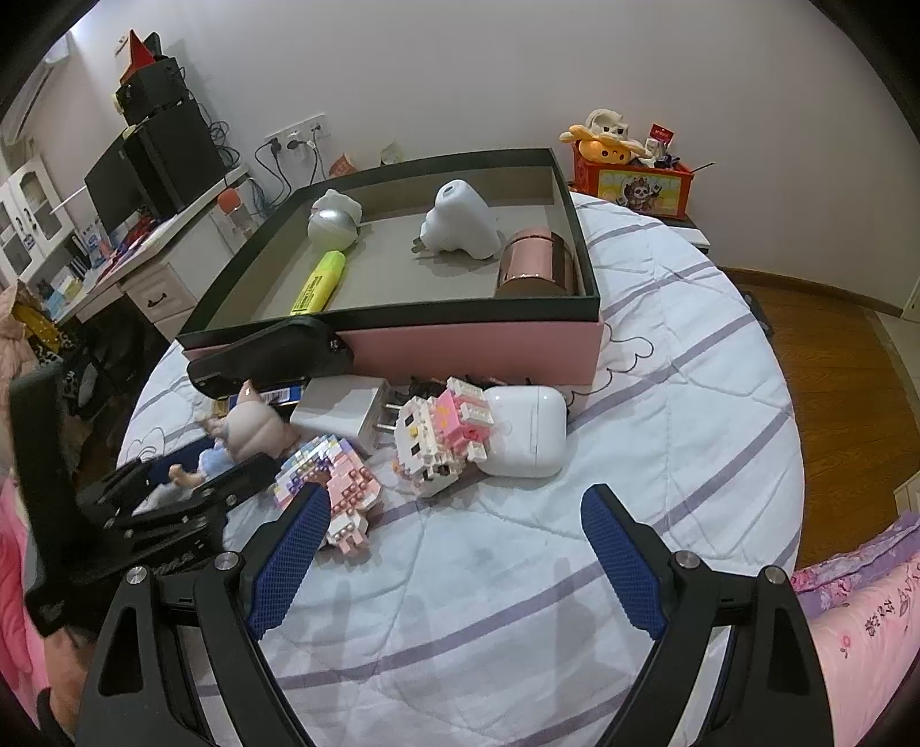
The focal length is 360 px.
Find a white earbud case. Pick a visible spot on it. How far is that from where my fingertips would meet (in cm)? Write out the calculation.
Where the fingertips would meet: at (456, 491), depth ≈ 12.9 cm
White earbud case: at (529, 431), depth ≈ 15.2 cm
Ahead = object depth - fingertip depth = 15.2 - 12.9 = 2.3 cm
Right of the fingertips ≈ 3.2 cm
Down from the fingertips ≈ -2.0 cm
Total distance = √(ahead² + right² + down²) = √(2.3² + 3.2² + (-2.0)²) = 4.4 cm
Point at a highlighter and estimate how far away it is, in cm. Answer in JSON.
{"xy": [319, 282], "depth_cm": 25.7}
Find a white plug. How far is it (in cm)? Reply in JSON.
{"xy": [460, 224], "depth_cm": 23.2}
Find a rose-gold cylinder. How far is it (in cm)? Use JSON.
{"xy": [535, 265], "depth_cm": 17.9}
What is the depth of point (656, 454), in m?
0.151
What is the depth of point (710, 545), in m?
0.119
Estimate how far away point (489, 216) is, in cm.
24.1
